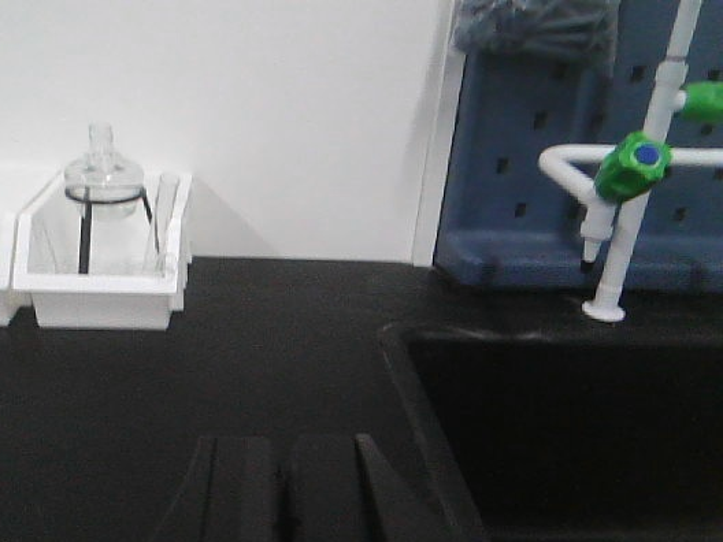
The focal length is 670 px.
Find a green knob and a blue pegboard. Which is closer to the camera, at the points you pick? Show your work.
Green knob: at (633, 167), depth ≈ 48.9 cm
Blue pegboard: at (508, 225), depth ≈ 85.1 cm
Depths: 48.9 < 85.1
Closer to the camera: green knob
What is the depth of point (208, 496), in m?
0.10
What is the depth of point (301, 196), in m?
0.85
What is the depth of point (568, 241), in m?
0.84
